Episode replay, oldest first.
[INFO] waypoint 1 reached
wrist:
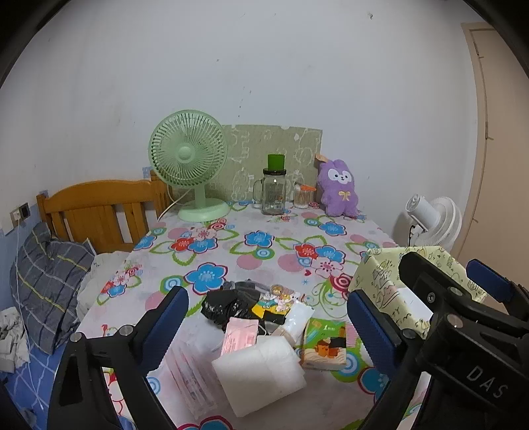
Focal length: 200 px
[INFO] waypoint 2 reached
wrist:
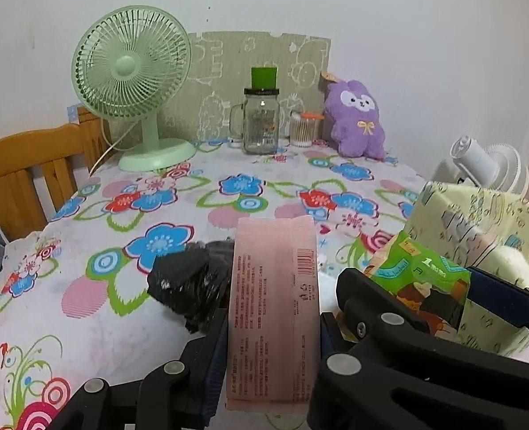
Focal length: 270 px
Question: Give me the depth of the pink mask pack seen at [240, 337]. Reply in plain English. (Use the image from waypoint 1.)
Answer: Along the camera's viewing axis, the pink mask pack seen at [240, 337] is 222 millimetres out.

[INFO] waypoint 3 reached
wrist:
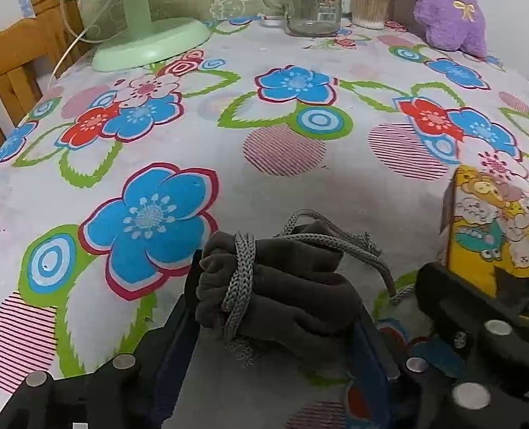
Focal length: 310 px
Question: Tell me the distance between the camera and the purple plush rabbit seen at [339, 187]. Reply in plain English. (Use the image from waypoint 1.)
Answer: Looking through the camera, the purple plush rabbit seen at [339, 187] is about 633 millimetres away.

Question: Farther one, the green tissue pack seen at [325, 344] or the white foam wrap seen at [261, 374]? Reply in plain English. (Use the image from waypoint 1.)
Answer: Comparing how far the green tissue pack seen at [325, 344] and the white foam wrap seen at [261, 374] are from the camera, the farther is the green tissue pack.

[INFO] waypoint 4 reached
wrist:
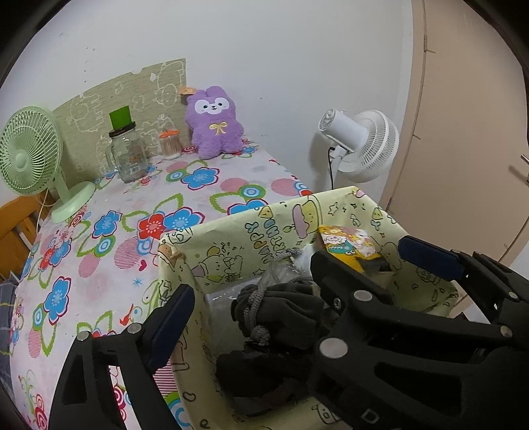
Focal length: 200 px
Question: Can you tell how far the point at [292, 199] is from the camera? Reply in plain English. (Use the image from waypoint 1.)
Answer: The camera depth at the point at [292, 199] is 752 millimetres.

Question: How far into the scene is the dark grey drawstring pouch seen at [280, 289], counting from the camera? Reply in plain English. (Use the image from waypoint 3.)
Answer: Relative to the camera, the dark grey drawstring pouch seen at [280, 289] sits at a depth of 98 millimetres.

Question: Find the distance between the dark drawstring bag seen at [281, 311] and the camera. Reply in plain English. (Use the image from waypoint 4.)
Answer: The depth of the dark drawstring bag seen at [281, 311] is 114 millimetres.

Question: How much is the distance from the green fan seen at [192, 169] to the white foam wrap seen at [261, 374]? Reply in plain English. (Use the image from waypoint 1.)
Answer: The green fan seen at [192, 169] and the white foam wrap seen at [261, 374] sit about 468 millimetres from each other.

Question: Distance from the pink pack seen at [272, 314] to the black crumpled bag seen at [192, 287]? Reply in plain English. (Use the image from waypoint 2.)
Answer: distance from the black crumpled bag seen at [192, 287] to the pink pack seen at [272, 314] is roughly 90 millimetres

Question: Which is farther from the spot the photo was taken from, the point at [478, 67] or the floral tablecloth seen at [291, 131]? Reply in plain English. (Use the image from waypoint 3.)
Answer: Of the point at [478, 67] and the floral tablecloth seen at [291, 131], the one with the larger depth is the point at [478, 67].

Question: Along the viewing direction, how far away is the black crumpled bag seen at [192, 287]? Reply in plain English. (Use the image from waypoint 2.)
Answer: Looking through the camera, the black crumpled bag seen at [192, 287] is about 178 millimetres away.

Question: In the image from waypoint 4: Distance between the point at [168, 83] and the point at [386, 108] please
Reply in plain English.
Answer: The distance of the point at [168, 83] from the point at [386, 108] is about 963 millimetres.

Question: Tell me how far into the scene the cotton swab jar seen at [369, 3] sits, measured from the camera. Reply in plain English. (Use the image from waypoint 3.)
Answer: The camera depth at the cotton swab jar seen at [369, 3] is 374 millimetres.

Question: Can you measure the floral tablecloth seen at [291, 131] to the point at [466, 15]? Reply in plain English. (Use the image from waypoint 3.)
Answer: The 3D distance between the floral tablecloth seen at [291, 131] and the point at [466, 15] comes to 383 millimetres.

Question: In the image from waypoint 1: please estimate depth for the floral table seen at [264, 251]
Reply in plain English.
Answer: The floral table seen at [264, 251] is at a depth of 450 millimetres.

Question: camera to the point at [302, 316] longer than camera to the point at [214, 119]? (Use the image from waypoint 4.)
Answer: Nope

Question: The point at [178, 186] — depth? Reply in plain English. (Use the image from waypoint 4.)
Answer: Relative to the camera, the point at [178, 186] sits at a depth of 380 millimetres.

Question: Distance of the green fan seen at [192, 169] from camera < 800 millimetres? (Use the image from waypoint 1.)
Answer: Yep

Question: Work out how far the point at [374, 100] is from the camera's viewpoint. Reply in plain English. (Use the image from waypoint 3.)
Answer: The point at [374, 100] is at a depth of 241 millimetres.

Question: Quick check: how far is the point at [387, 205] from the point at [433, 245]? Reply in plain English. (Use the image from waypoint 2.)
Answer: The actual distance between the point at [387, 205] and the point at [433, 245] is close to 197 millimetres.

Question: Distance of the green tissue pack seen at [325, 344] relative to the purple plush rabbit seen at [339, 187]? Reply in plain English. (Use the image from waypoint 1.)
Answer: A string stretched from the purple plush rabbit seen at [339, 187] to the green tissue pack seen at [325, 344] would measure 530 millimetres.

